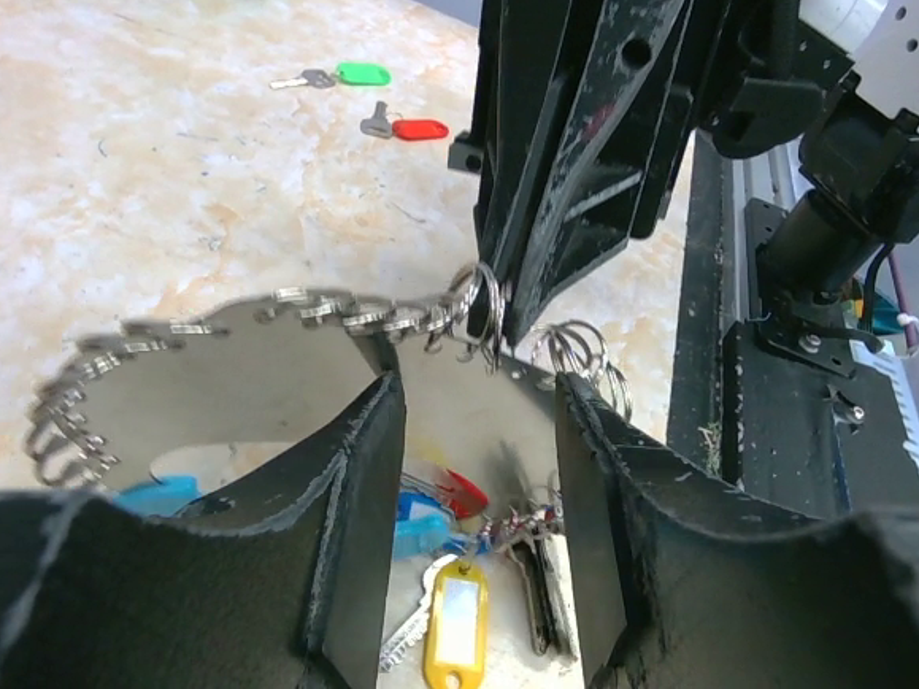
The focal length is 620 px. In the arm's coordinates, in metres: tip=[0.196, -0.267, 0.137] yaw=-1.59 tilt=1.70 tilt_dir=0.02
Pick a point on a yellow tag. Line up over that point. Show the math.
Yellow tag: pixel (459, 613)
Spot straight below the gripper: (400, 601)
Error right in the image ≈ 0.023 m
Error up in the image ≈ -0.001 m
Image right, in the arm's axes = (cos(yaw), sin(yaw)) = (cos(-1.59), sin(-1.59)) = (-0.019, -1.000)
Image up, in the arm's axes = (-sin(yaw), cos(yaw)) = (1.000, -0.019)
Move = error right · image right + error up · image up = 0.023 · (-0.019, -1.000) + (-0.001) · (1.000, -0.019) = (-0.001, -0.023) m
New position = tip + move = (0.196, -0.267) + (-0.001, -0.023) = (0.195, -0.290) m
Distance to move = √((-0.001)² + (-0.023)²) = 0.023 m
Lined up before moving (within 0.02 m)? 0.023 ≥ 0.02, so no
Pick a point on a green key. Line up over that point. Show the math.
Green key: pixel (357, 73)
Spot straight below the gripper: (400, 601)
Error right in the image ≈ -0.082 m
Error up in the image ≈ 0.405 m
Image right, in the arm's axes = (cos(yaw), sin(yaw)) = (cos(-1.59), sin(-1.59)) = (-0.019, -1.000)
Image up, in the arm's axes = (-sin(yaw), cos(yaw)) = (1.000, -0.019)
Move = error right · image right + error up · image up = -0.082 · (-0.019, -1.000) + 0.405 · (1.000, -0.019) = (0.407, 0.074) m
New position = tip + move = (0.196, -0.267) + (0.407, 0.074) = (0.603, -0.193) m
Distance to move = √(0.407² + 0.074²) = 0.414 m
Lined up before moving (within 0.02 m)? 0.414 ≥ 0.02, so no
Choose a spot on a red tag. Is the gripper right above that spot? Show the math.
Red tag: pixel (407, 129)
Spot straight below the gripper: (400, 601)
Error right in the image ≈ -0.034 m
Error up in the image ≈ 0.340 m
Image right, in the arm's axes = (cos(yaw), sin(yaw)) = (cos(-1.59), sin(-1.59)) = (-0.019, -1.000)
Image up, in the arm's axes = (-sin(yaw), cos(yaw)) = (1.000, -0.019)
Move = error right · image right + error up · image up = -0.034 · (-0.019, -1.000) + 0.340 · (1.000, -0.019) = (0.341, 0.028) m
New position = tip + move = (0.196, -0.267) + (0.341, 0.028) = (0.537, -0.239) m
Distance to move = √(0.341² + 0.028²) = 0.342 m
Lined up (within 0.02 m)? 0.342 ≥ 0.02, so no
